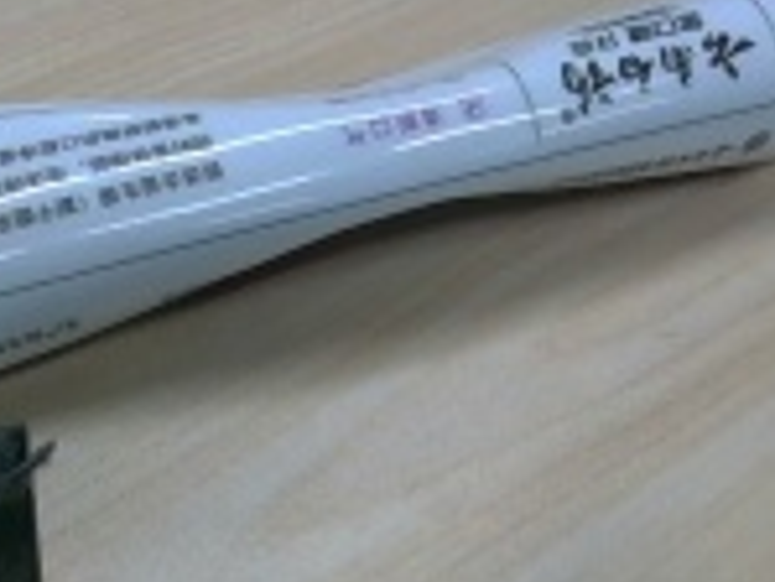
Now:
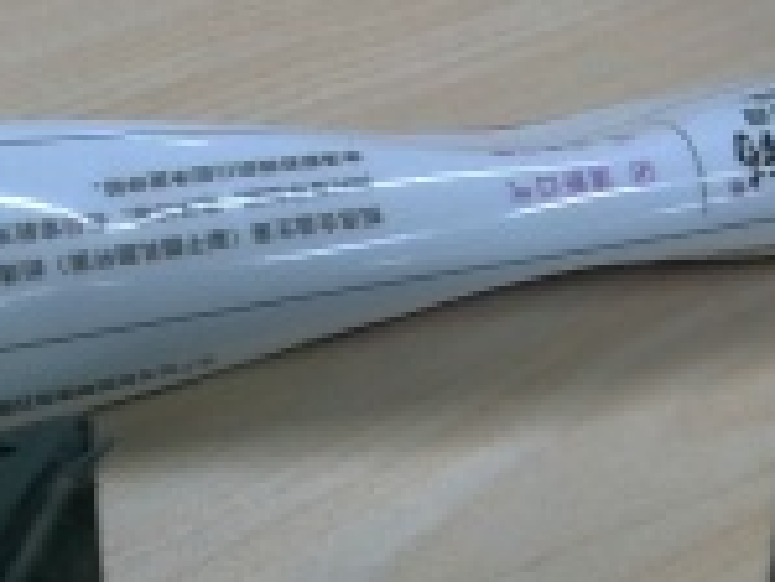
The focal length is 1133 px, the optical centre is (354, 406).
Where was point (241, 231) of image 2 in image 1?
[88, 196]
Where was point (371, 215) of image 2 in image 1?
[212, 170]
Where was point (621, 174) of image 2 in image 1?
[452, 111]
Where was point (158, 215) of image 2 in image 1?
[8, 190]
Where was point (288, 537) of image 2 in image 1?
[170, 486]
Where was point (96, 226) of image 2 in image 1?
out of view
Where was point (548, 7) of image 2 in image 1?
out of view
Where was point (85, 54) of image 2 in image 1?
out of view
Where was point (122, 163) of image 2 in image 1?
out of view
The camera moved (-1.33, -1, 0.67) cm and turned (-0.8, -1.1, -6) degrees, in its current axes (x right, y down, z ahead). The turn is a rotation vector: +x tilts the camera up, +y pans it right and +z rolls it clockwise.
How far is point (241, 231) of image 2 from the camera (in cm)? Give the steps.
In image 1: (88, 196)
Lens distortion: small
Without the rotation = (88, 196) rotated by (0.8, 1.1, 6) degrees = (134, 155)
Disparity in x = 134 - 241 = -107 px
Pixels from centre = 134 - 354 = -220 px
Depth = (focal length * move right - pixels from centre * move ahead) / disparity = (1133 * (-1.33) - (-220) * 0.67) / (-107) = (-1506.89 - (-147.4)) / (-107) = -1359.49 / (-107) = 12.7 cm
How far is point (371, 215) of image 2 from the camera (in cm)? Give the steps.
In image 1: (212, 170)
Lens distortion: small
Without the rotation = (212, 170) rotated by (0.8, 1.1, 6) degrees = (260, 142)
Disparity in x = 260 - 371 = -111 px
Pixels from centre = 260 - 354 = -94 px
Depth = (focal length * move right - pixels from centre * move ahead) / disparity = (1133 * (-1.33) - (-94) * 0.67) / (-111) = (-1506.89 - (-62.98)) / (-111) = -1443.91 / (-111) = 13.0 cm
